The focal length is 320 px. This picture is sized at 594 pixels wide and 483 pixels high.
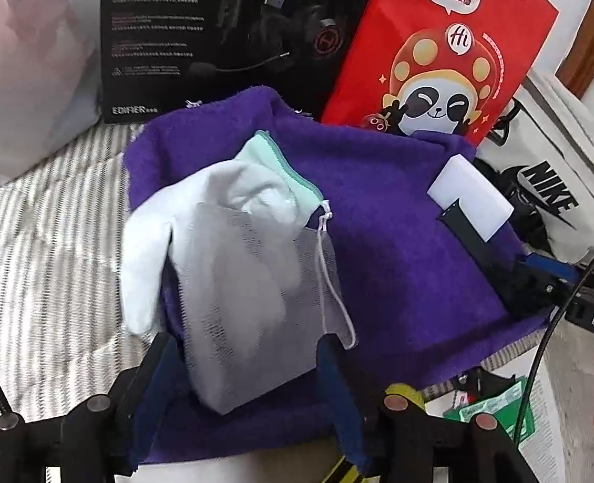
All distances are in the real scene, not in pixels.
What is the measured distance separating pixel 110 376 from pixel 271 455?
9.5 cm

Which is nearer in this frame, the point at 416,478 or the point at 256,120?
the point at 416,478

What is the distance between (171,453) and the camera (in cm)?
10.6

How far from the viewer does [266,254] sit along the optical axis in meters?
0.175

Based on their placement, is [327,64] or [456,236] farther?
[456,236]

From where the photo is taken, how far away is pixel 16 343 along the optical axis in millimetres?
123

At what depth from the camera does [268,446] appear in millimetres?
122

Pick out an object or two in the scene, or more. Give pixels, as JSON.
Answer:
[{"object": "mesh pouch", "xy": [252, 293]}]

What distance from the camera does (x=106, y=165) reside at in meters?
0.215

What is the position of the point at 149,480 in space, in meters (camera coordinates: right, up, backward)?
(-0.066, -0.115, -0.112)

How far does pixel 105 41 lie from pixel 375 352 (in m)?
0.290

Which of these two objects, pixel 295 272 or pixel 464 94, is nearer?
pixel 295 272

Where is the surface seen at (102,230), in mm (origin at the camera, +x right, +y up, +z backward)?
(-126, 9, -184)

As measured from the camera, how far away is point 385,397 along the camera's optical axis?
0.264 ft

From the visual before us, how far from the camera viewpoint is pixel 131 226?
0.440 ft

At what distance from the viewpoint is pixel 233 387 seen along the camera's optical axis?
0.417 feet

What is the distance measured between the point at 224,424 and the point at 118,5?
0.875ft

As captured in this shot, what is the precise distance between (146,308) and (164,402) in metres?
0.055
